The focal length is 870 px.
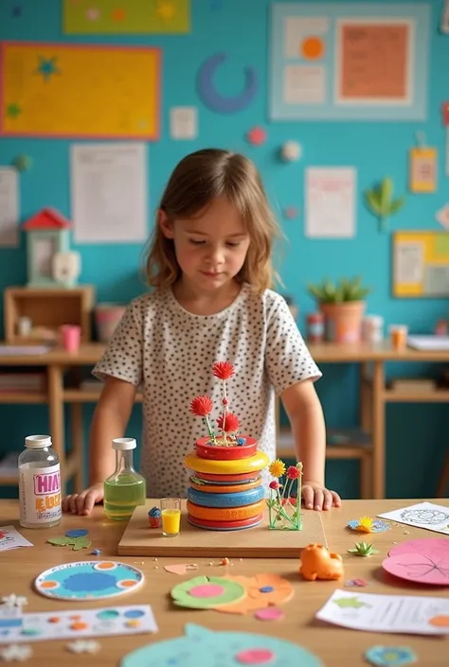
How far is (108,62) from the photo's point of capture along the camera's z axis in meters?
3.18

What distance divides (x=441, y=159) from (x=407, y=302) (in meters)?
0.55

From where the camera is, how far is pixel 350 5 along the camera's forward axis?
316 cm

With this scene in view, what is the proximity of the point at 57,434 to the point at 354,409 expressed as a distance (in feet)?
3.75

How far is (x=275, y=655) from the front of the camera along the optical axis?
2.97 feet

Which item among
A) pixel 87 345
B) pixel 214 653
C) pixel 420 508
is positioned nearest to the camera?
pixel 214 653

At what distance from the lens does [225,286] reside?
178 cm

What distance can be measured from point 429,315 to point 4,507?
220cm

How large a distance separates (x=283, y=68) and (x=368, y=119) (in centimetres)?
36

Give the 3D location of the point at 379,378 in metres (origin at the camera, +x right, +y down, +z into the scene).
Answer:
(0.51, 0.15, 2.88)

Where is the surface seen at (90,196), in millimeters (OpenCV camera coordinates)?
(-500, -512, 3246)

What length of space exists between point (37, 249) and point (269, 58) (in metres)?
1.10

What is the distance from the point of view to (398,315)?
10.8 feet

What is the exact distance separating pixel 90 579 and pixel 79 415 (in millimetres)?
2219

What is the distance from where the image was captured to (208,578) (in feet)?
3.64

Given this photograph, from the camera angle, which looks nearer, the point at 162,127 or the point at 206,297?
the point at 206,297

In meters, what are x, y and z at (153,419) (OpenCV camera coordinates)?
(-0.14, 0.17, 1.76)

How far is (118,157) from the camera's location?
127 inches

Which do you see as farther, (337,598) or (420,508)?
(420,508)

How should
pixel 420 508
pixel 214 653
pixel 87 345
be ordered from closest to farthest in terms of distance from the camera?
pixel 214 653 < pixel 420 508 < pixel 87 345

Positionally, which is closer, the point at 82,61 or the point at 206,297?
the point at 206,297

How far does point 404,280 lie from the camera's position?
3.28 metres

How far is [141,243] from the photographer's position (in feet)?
10.7
